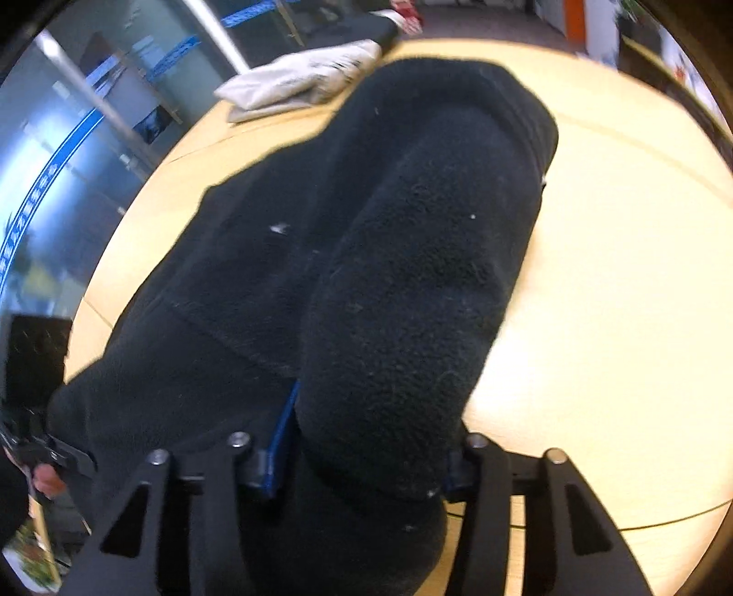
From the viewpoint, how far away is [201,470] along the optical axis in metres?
0.07

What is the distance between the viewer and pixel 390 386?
0.07 meters

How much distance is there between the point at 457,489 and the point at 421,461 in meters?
0.01

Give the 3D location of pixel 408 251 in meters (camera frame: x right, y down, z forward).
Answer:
(0.017, -0.020, 0.087)

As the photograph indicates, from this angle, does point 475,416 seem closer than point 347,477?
No

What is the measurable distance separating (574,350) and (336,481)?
159mm

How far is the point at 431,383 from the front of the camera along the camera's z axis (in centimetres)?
7.5

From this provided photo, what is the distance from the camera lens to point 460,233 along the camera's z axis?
84 millimetres

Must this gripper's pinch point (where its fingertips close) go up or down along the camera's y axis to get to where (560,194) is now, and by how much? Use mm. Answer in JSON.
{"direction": "up", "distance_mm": 140}

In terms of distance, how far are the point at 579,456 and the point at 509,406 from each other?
6.2 centimetres

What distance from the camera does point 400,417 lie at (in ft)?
0.24

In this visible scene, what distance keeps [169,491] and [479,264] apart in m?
0.12

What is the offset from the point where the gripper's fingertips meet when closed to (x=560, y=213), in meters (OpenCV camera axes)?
(0.165, -0.118, 0.044)

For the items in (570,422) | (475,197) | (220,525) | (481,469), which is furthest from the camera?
(570,422)

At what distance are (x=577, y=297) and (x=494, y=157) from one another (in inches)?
4.84

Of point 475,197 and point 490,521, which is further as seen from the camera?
point 475,197

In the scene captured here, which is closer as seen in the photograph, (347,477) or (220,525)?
(220,525)

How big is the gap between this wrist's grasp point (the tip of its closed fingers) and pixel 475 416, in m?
0.07

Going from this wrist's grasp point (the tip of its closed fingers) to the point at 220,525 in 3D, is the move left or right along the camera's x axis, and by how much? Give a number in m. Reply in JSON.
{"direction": "left", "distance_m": 0.031}

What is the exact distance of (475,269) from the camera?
0.08 m

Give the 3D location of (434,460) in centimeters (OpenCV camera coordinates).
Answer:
(2.3, 4.3, 7.3)

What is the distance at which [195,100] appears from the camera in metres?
1.62

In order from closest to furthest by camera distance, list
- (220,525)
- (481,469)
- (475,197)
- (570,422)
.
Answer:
(220,525)
(481,469)
(475,197)
(570,422)

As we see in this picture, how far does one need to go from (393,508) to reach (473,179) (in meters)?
0.12

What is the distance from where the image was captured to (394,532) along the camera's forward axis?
0.240 ft

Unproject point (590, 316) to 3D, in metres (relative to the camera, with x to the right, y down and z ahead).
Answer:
(0.157, 0.001, 0.141)

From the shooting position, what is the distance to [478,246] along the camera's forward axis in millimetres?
85
